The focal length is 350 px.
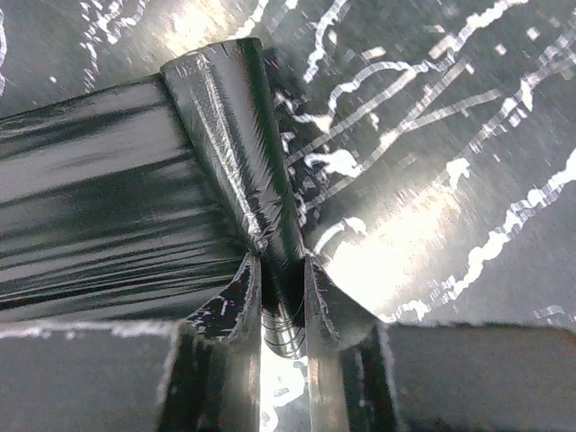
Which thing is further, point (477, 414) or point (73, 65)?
point (73, 65)

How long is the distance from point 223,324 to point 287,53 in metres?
0.104

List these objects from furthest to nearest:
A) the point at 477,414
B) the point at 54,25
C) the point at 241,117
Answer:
the point at 54,25 → the point at 241,117 → the point at 477,414

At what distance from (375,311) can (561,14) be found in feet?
0.459

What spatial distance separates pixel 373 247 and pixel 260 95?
3.36 inches

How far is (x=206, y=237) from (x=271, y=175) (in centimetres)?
5.0

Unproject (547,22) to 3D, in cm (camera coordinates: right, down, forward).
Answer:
(8.8, -6.8, 12.0)

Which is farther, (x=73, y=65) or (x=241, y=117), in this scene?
(x=73, y=65)

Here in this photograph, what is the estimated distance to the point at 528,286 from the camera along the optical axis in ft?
0.532

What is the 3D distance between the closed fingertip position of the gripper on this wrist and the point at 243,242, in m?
0.022

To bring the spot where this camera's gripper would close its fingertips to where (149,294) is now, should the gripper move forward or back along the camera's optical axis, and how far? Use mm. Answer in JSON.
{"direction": "forward", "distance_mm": 28}

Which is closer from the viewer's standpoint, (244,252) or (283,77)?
(283,77)

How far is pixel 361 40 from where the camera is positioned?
5.10 inches

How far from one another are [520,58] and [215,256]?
0.477 ft

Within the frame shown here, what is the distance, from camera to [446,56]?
0.128 meters

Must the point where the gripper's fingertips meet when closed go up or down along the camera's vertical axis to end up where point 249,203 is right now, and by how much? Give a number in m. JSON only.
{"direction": "up", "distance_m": 0.025}

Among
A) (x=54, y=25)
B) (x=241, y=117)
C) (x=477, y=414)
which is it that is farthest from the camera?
(x=54, y=25)

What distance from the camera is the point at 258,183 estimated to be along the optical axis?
129mm

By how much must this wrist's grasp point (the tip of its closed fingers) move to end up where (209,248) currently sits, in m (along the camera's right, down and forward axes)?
(-0.036, -0.006, 0.014)

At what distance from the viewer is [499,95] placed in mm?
131

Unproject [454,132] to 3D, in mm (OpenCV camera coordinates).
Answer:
(64, -34, 139)

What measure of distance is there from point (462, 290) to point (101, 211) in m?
0.175

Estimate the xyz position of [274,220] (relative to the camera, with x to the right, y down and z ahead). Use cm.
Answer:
(-0.7, 0.0, 13.6)

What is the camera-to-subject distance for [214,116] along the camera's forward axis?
0.394 feet

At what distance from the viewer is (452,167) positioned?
144 millimetres

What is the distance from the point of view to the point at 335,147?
0.484 feet

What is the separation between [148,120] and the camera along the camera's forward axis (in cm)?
14.7
